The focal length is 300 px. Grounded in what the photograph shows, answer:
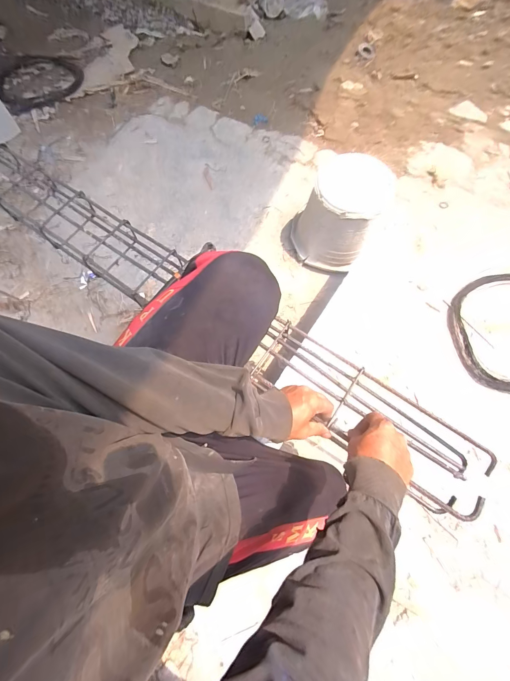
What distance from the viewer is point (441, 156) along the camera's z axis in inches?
45.16

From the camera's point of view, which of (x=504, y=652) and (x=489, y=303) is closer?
(x=504, y=652)

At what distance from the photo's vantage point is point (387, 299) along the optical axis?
0.908 m

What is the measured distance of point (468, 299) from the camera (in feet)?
3.003

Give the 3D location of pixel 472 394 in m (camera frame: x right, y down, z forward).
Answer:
(0.596, 0.148, 0.812)

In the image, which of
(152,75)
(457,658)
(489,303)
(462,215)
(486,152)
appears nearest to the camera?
(457,658)

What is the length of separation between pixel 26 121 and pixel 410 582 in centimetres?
201.4

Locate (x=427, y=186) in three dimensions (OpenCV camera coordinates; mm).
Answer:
(634, -564, 1087)

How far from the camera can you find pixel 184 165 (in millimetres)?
1105

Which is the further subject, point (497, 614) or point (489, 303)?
point (489, 303)

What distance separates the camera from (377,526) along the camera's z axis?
31.9cm

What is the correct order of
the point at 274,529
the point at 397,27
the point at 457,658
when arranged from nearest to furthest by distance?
1. the point at 274,529
2. the point at 457,658
3. the point at 397,27

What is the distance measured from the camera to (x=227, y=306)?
37.8cm

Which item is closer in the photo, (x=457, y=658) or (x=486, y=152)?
(x=457, y=658)

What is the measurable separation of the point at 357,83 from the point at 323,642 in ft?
5.867

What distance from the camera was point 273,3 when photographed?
4.798 ft

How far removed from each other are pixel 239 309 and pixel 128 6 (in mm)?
2058

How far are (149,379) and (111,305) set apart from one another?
2.172 feet

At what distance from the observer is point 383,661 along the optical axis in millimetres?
614

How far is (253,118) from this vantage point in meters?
1.207

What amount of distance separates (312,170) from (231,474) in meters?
1.101

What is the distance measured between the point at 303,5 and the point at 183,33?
2.144ft

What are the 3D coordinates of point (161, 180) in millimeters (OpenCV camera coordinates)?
(-337, -577, 1069)
